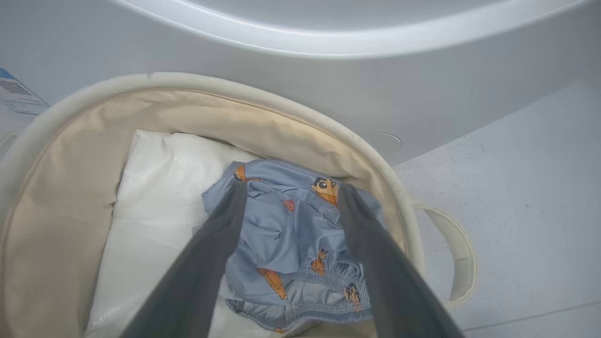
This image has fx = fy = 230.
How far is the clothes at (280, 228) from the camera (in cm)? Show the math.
Real span ≈ 17.2 cm
Endpoints: (265, 159), (302, 321)
Apparent span = √((302 − 265)² + (321 − 159)²) = 166 px
Distance from the camera = focal length × real span / apparent span = 230 × 17.2 / 166 = 23.8 cm
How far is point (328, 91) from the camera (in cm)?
23.9
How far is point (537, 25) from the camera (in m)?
0.15
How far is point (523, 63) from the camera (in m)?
0.19
